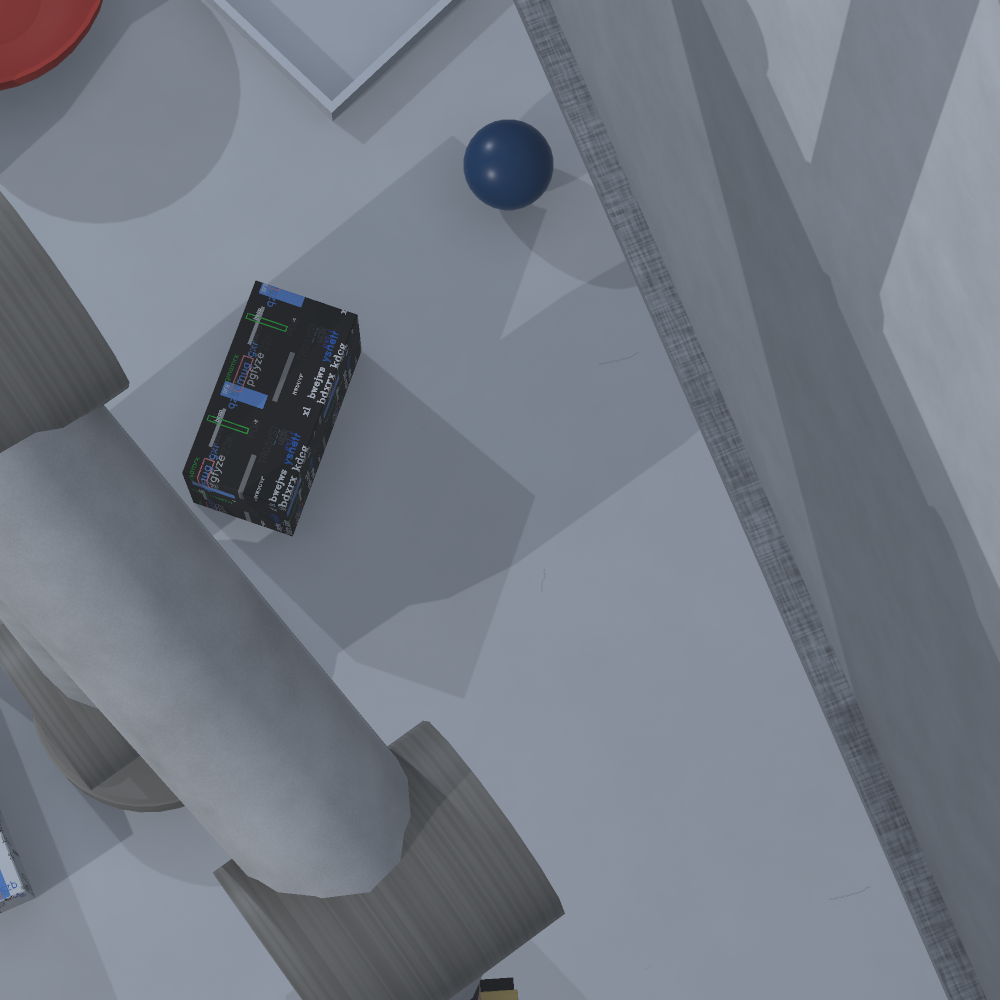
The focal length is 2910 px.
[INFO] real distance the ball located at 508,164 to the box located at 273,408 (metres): 0.22
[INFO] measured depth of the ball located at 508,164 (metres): 1.80
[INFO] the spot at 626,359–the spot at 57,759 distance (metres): 0.43
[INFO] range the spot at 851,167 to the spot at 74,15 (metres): 0.50
